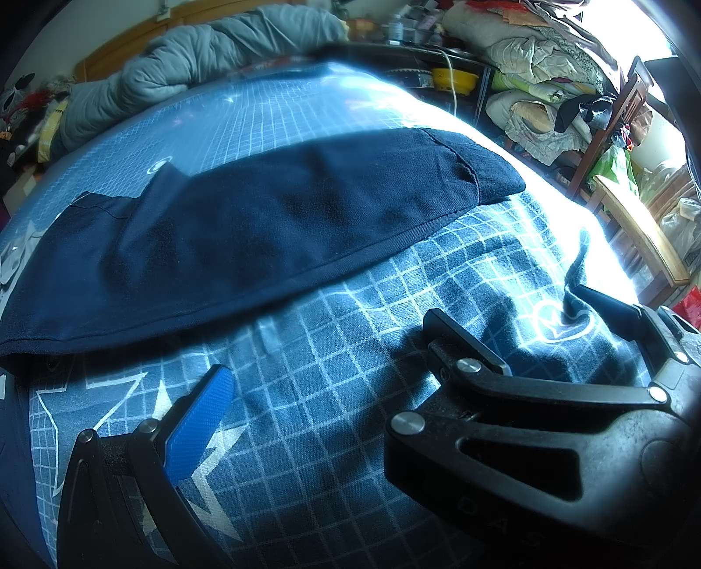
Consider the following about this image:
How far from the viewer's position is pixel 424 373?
0.384 feet

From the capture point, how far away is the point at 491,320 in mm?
126

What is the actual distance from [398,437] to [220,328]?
119mm

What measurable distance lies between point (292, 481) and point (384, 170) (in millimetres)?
210

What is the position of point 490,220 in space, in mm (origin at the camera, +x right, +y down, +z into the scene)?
(105, -53, 176)

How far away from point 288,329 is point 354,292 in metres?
0.04

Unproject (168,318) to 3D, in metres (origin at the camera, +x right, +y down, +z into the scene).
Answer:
(-0.103, 0.016, 0.127)

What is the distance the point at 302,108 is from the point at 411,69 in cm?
94.2

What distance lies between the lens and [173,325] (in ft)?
0.41

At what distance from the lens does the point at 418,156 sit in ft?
0.66

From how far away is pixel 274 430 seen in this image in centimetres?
10.7

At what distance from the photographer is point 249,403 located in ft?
0.38

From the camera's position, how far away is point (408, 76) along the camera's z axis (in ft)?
2.94

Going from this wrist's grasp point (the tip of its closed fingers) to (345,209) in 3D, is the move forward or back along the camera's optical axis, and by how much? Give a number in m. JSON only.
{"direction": "forward", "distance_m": 0.039}

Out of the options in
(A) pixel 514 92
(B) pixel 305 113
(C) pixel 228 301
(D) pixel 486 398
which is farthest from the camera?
(A) pixel 514 92

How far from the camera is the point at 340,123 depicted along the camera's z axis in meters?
0.30

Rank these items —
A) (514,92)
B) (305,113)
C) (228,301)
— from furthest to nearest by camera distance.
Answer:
(514,92) → (305,113) → (228,301)

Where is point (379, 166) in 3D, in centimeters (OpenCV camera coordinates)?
(2.4, -9.9, 19.6)

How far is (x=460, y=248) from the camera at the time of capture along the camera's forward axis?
15.7cm

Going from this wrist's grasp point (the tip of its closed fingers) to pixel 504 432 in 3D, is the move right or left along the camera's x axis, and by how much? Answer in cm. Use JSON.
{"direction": "right", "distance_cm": 4.2}

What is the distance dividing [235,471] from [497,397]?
0.368ft

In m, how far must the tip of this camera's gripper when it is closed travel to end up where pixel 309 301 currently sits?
0.04

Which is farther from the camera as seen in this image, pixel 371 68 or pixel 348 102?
pixel 371 68

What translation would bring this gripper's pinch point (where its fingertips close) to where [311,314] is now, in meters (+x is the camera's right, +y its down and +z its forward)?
(-0.019, -0.023, 0.006)

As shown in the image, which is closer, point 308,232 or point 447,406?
point 447,406

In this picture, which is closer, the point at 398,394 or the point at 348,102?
the point at 398,394

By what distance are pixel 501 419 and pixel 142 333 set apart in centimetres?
17.5
